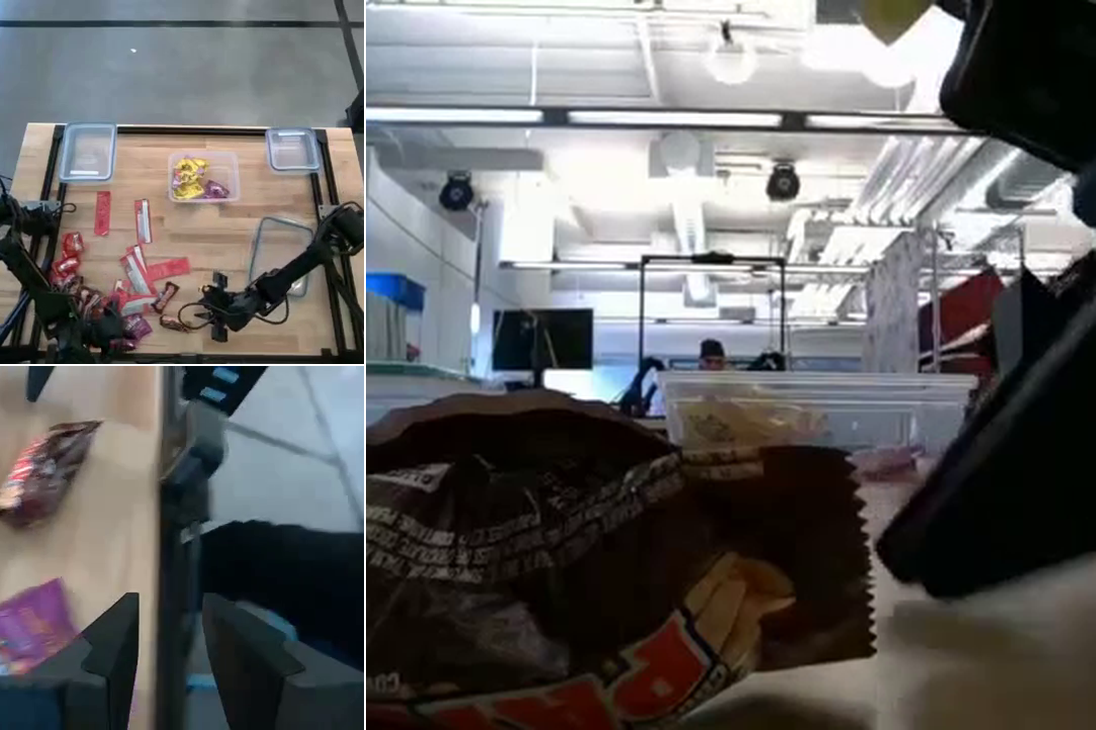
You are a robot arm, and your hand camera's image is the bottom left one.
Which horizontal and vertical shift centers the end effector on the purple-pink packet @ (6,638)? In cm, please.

left by 7.0 and down by 3.1

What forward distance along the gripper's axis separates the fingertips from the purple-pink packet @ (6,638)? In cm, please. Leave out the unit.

2.6

